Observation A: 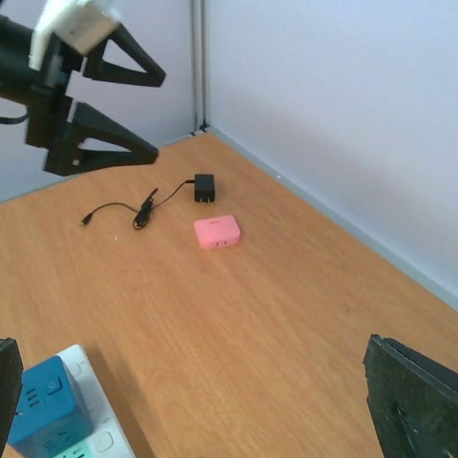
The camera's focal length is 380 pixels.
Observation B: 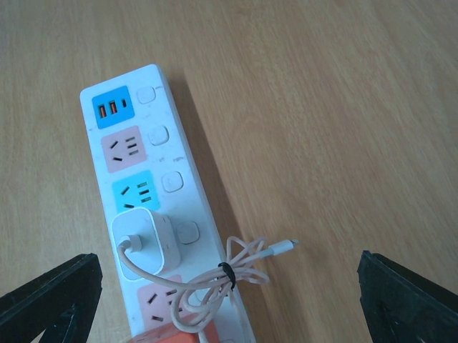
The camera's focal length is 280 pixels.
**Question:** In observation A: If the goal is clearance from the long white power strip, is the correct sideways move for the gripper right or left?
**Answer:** right

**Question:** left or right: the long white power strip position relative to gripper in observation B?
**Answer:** left

